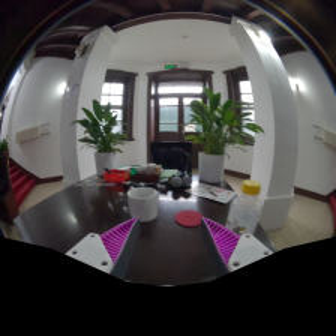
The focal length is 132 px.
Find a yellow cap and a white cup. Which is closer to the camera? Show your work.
Yellow cap: pixel (251, 188), depth ≈ 19.4 cm
White cup: pixel (143, 203), depth ≈ 35.0 cm
Compare the depths: 19.4 < 35.0
Closer to the camera: yellow cap
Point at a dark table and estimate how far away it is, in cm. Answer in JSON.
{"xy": [165, 252], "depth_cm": 24.7}
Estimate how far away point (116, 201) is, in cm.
47.9
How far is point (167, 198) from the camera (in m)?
0.524
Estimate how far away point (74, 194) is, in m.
0.501
